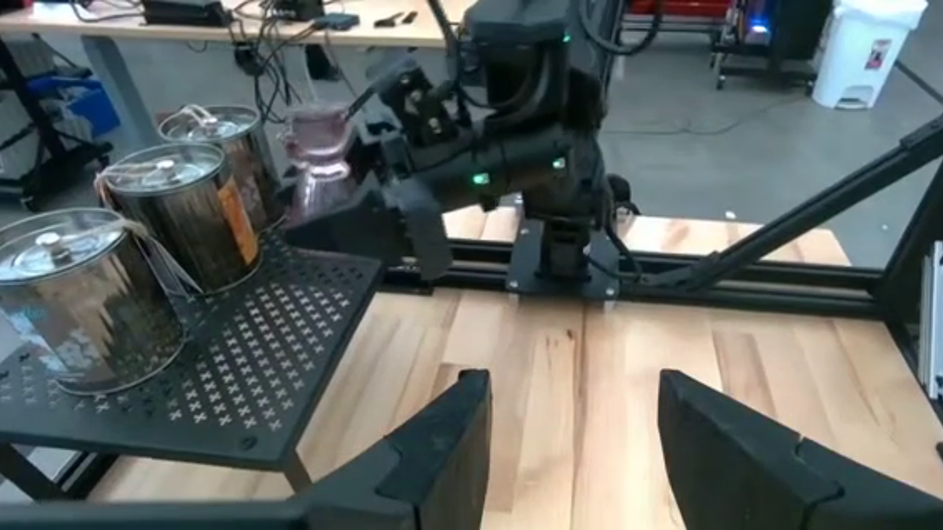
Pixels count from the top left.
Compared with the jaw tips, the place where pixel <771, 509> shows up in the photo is lower.
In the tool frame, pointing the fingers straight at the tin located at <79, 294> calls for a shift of 0.26 m left and 0.04 m down.
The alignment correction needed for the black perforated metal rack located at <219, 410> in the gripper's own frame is 0.20 m left and 0.12 m down.
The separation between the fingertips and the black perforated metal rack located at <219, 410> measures 0.30 m.
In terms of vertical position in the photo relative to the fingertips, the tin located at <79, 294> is further up.
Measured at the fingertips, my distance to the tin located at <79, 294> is 0.32 m.
